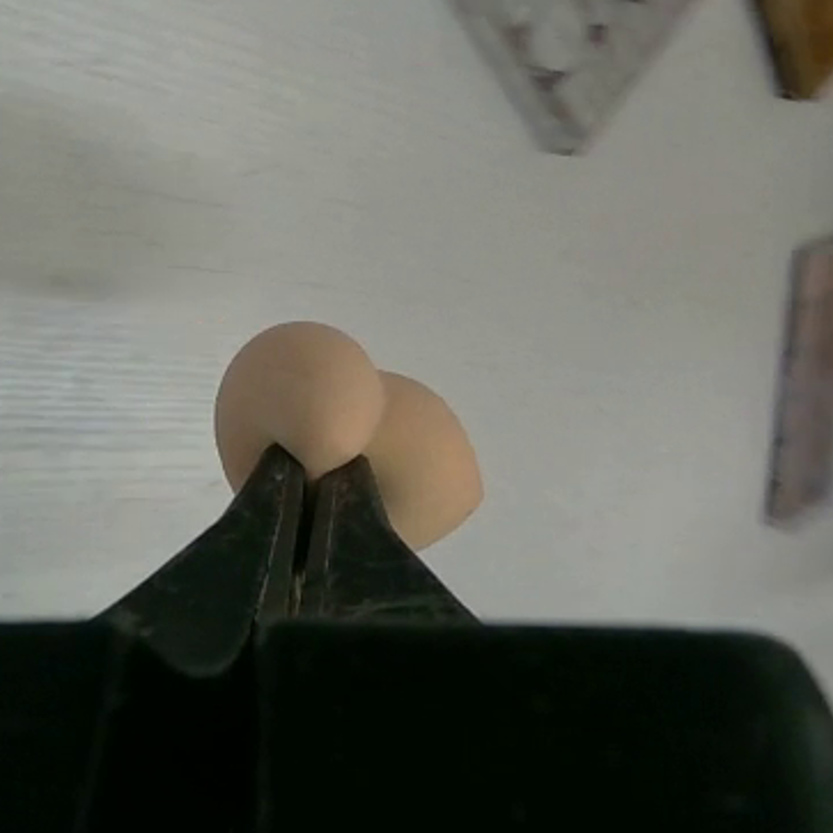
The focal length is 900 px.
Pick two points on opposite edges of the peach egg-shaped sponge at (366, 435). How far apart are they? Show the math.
Real size ~ 5.0 cm
Endpoints: (221, 387), (480, 474)
Size in the image = sqrt((480 - 221)**2 + (474 - 387)**2) = 273 px
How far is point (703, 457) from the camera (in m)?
0.40
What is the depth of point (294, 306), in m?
0.25
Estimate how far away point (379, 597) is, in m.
0.09
